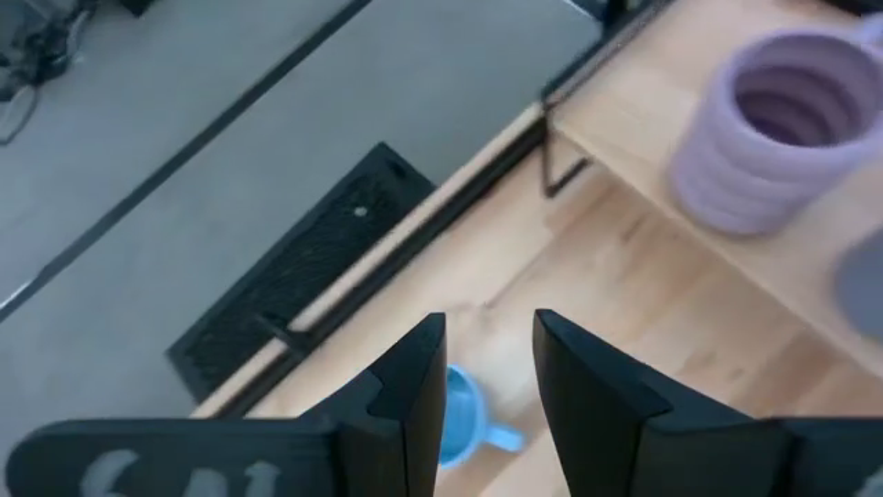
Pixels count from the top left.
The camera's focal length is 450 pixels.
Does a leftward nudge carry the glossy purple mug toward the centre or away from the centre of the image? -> Toward the centre
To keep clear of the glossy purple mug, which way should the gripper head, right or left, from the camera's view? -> Left
